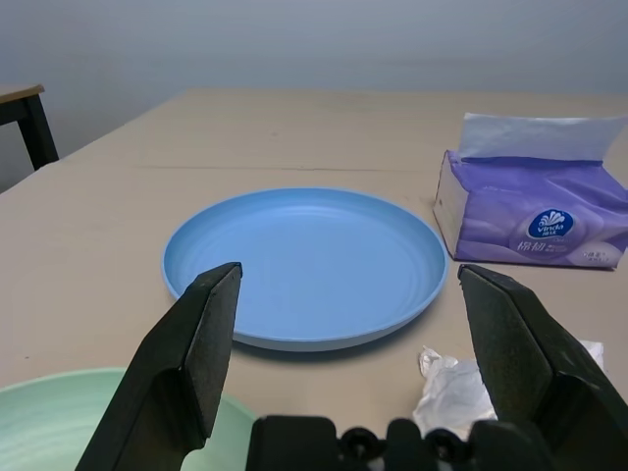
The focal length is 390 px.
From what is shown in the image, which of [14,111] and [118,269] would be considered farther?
[14,111]

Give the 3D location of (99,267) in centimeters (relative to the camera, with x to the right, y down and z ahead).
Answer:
(-15.7, 2.1, 28.0)

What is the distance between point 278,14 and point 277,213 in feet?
3.675

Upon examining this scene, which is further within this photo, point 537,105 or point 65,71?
point 65,71

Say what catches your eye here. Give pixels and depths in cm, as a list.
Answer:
- blue plate (305,266): 27.4 cm

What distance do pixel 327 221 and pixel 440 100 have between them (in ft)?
2.228

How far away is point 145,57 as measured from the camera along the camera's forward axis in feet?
4.259

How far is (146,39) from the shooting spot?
4.162 ft

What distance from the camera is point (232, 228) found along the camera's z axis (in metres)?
0.312

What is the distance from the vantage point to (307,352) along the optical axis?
0.210 meters

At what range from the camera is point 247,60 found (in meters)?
1.290

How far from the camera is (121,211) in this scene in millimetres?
362

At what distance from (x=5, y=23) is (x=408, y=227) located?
63.42 inches

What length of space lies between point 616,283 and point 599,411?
259 mm

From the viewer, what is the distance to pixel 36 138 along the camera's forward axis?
41.85 inches

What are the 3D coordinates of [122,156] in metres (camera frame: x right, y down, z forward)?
(-0.259, -0.111, 0.514)

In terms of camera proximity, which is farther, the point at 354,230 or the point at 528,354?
the point at 354,230

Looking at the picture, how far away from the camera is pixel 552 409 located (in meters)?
0.076
